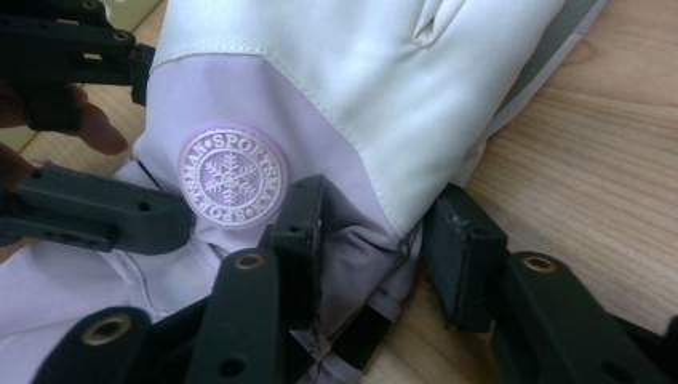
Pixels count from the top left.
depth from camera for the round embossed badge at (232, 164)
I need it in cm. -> Somewhere near 8.8 centimetres.
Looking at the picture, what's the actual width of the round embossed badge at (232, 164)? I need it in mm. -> Maybe 27 millimetres.
